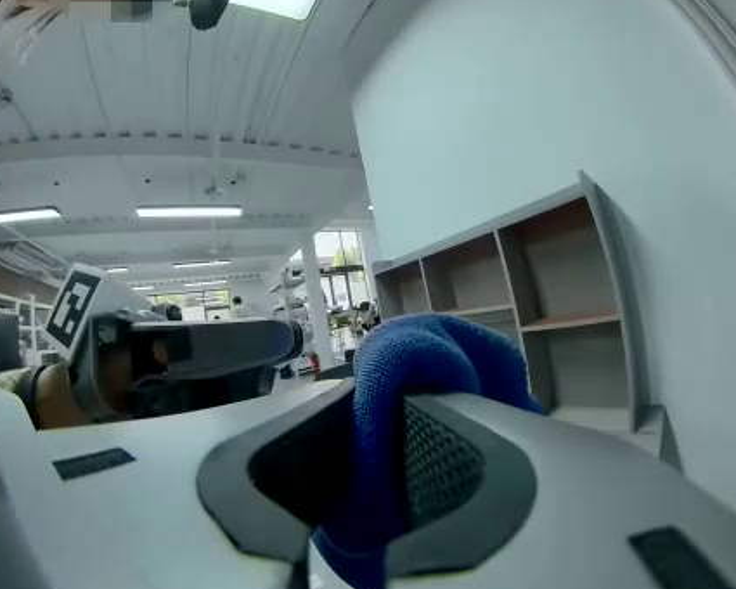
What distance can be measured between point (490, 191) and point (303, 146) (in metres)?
2.286

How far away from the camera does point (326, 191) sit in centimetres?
345.6

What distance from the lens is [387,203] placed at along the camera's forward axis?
122.1cm

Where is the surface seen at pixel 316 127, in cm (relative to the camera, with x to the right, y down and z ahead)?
(-51.4, -157.2, 213.4)

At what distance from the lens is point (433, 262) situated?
3.077 ft

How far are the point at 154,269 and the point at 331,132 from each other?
4056 millimetres

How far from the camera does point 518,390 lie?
0.109m

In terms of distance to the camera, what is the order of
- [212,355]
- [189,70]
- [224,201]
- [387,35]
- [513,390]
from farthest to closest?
1. [224,201]
2. [189,70]
3. [387,35]
4. [212,355]
5. [513,390]

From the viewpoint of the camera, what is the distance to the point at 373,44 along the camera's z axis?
1.065m

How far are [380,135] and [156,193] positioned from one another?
2972mm

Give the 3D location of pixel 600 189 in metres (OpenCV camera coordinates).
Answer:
(0.600, -0.243, 0.495)

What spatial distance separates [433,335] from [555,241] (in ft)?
2.429

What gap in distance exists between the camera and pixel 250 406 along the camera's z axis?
0.085 metres

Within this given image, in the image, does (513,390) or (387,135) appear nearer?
(513,390)

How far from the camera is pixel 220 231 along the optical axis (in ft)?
11.721

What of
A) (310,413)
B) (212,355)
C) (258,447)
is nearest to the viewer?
(258,447)

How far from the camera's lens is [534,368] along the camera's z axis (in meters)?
0.652

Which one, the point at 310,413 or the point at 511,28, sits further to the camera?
the point at 511,28

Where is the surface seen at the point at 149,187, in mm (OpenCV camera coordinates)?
(-2579, -1126, 2373)

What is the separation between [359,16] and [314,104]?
874 mm

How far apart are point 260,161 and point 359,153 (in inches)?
45.39

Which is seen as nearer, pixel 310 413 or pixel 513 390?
pixel 310 413

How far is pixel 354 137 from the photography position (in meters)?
2.420
